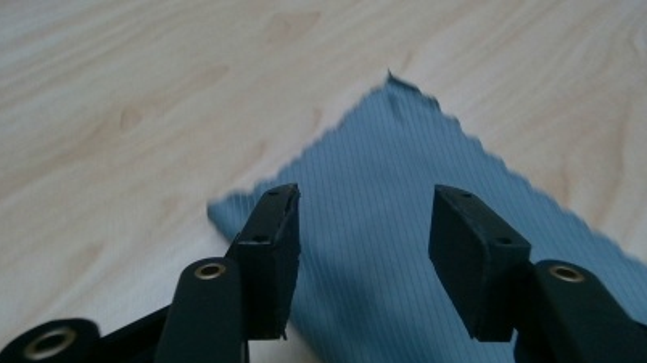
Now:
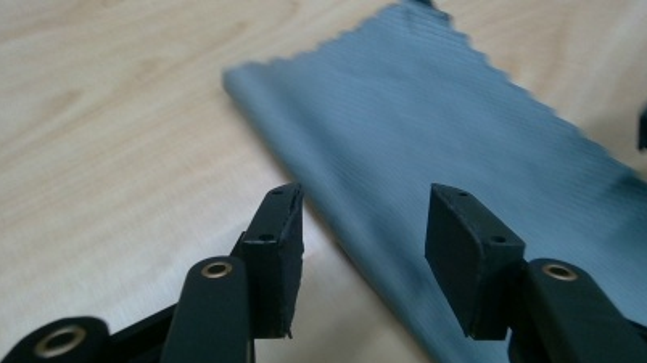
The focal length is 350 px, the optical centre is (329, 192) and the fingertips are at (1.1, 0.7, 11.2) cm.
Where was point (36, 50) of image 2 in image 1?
[58, 192]
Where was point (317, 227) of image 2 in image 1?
out of view
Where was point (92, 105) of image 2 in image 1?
[113, 262]
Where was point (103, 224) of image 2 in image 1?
out of view
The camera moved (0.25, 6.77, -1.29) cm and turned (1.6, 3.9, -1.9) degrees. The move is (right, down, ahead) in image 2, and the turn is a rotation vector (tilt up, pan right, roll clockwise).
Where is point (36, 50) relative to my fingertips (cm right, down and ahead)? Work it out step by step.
Same point in image 1: (58, 192)
Lens distortion: small
With the camera's turn undone = (58, 192) rotated by (-1.6, -3.9, 1.9) degrees = (18, 192)
Parallax in y = 192 − 50 = 142 px
Pixels from centre = 192 − 192 = 0 px
Depth = (focal length × move down − pixels from centre × move ahead) ÷ parallax = (350 × 6.77 − 0 × (-1.29)) ÷ 142 = (2369.5 − 0) ÷ 142 = 2369.5 ÷ 142 = 16.7 cm
Right of the camera ≈ -14.2 cm
Down from the camera ≈ -6.9 cm
From the fingertips = (right, down, depth) − fingertips = (-14.2, -6.9, 16.7) − (1.1, 0.7, 11.2) = (-15.3, -7.6, 5.5) cm
Would the fingertips close on that exact spot? no
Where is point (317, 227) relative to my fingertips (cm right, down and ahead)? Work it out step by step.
Same point in image 1: out of view, so can't triangulate
Estimated depth ≈ 12.6 cm
Right of the camera = (x − centre x) × depth ÷ focal length = (317 − 329) × 12.6 ÷ 350 = -0.4 cm
Down from the camera = (y − centre y) × depth ÷ focal length = (227 − 192) × 12.6 ÷ 350 = 1.3 cm
From the fingertips = (right, down, depth) − fingertips = (-0.4, 1.3, 12.6) − (1.1, 0.7, 11.2) = (-1.5, 0.6, 1.4) cm
Would the fingertips close on that exact spot? maybe
